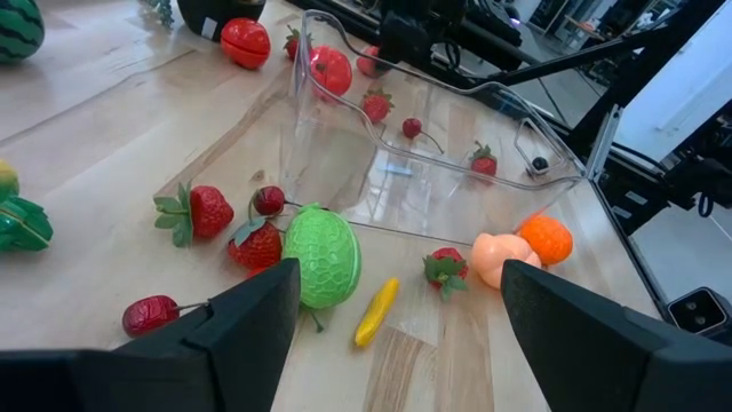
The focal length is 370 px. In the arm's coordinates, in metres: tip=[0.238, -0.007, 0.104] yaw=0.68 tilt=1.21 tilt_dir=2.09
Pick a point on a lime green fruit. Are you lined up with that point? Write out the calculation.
Lime green fruit: at (321, 254)
Where the gripper would land, going straight down: (305, 401)
Gap right in the image: about -0.008 m (measured in the arm's xy plane; from this camera angle, the point appears right of the landing spot)
Gap up in the image: about 0.067 m
Image right, in the arm's axes = (cos(yaw), sin(yaw)) = (cos(0.68), sin(0.68)) = (0.778, 0.629)
Image up, in the arm's axes = (-sin(yaw), cos(yaw)) = (-0.629, 0.778)
Move = gap right * image right + gap up * image up = -0.008 * (0.778, 0.629) + 0.067 * (-0.629, 0.778) = (-0.048, 0.047) m
New position = tip + move = (0.238, -0.007) + (-0.048, 0.047) = (0.190, 0.040) m
Distance to move = sqrt((-0.048)^2 + 0.047^2) = 0.067 m
Lined up (within 0.02 m)? 0.067 >= 0.02, so no
